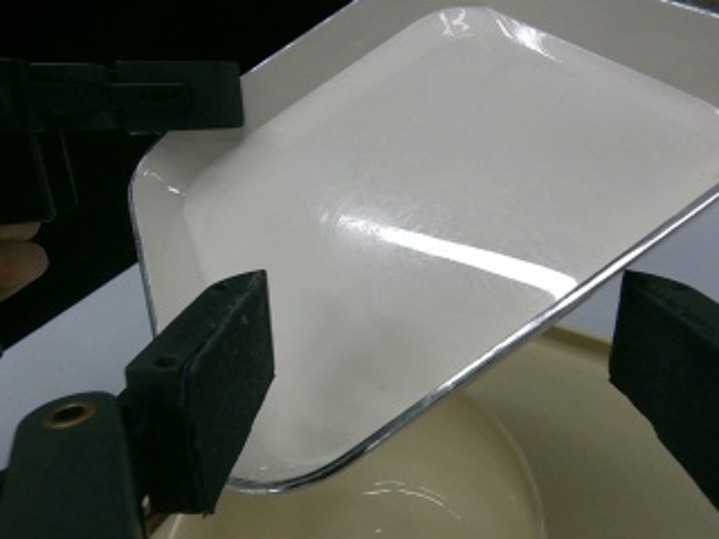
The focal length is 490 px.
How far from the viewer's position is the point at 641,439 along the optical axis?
0.657 feet

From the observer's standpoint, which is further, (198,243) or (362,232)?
(198,243)

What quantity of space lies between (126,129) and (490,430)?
6.26 inches

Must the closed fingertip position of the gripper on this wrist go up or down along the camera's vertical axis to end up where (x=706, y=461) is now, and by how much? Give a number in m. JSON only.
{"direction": "down", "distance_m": 0.025}

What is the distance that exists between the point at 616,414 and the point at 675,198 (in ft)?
0.402

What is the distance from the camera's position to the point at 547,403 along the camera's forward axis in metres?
0.229

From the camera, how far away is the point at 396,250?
0.151 meters

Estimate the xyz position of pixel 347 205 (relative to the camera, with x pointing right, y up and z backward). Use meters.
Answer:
(-0.004, 0.022, -0.166)

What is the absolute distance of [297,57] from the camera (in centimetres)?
18.8

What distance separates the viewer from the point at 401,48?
0.196m

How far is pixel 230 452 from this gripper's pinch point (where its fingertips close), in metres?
0.055

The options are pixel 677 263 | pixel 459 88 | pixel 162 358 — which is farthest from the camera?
pixel 677 263

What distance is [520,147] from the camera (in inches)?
6.15

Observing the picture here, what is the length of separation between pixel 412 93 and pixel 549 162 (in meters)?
0.061

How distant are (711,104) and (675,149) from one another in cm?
2.0

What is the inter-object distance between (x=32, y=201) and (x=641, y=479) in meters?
0.246

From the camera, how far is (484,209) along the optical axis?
149 millimetres

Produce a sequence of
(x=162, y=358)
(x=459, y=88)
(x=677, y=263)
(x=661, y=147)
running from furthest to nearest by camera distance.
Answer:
(x=677, y=263) → (x=459, y=88) → (x=661, y=147) → (x=162, y=358)

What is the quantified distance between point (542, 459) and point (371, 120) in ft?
0.527

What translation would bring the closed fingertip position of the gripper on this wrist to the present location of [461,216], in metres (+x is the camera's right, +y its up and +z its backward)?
(0.014, 0.023, -0.039)

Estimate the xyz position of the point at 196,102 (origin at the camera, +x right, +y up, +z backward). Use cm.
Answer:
(-5.7, 5.9, -17.7)

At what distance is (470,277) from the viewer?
0.139 metres

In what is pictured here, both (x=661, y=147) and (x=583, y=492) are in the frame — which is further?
(x=583, y=492)

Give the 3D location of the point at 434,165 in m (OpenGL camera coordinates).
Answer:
(0.026, 0.035, -0.163)

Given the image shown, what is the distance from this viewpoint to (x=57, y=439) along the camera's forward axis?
0.060m

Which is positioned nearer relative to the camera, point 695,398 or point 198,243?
point 695,398

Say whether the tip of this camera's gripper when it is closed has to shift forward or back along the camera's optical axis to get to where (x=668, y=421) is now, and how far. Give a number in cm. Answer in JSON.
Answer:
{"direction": "back", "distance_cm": 2.6}
